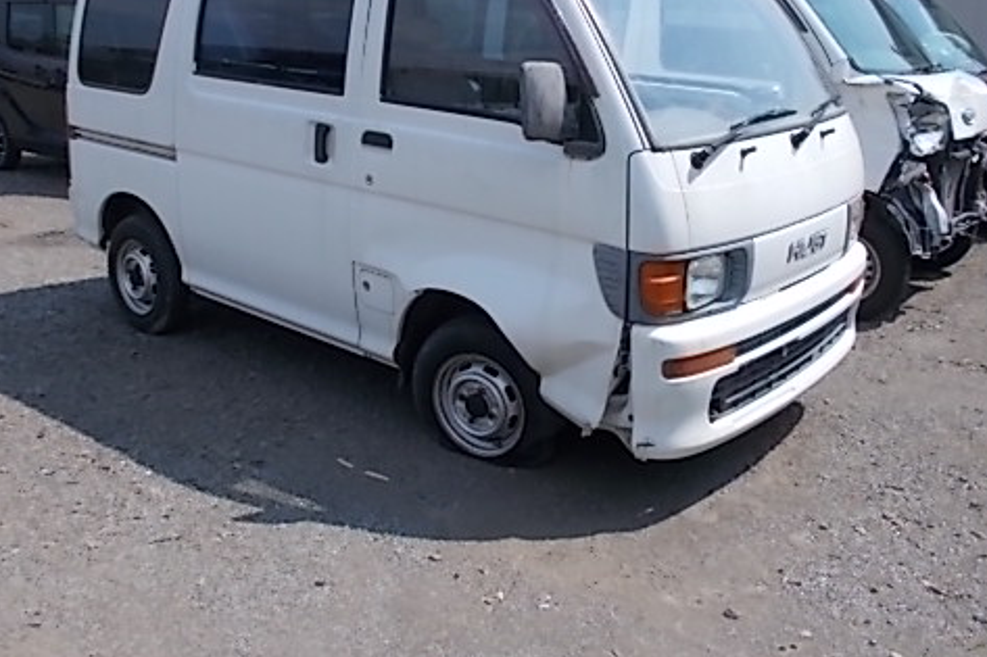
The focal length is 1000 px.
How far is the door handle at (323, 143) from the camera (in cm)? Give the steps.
Edge pixels: (323, 123), (320, 164)
Physical size ≈ 13.6 cm
Size in pixels = √((323 − 320)² + (164 − 123)²) = 41 px
Distance from the camera = focal length × physical size / size in pixels = 1000 × 13.6 / 41 = 331.7 cm
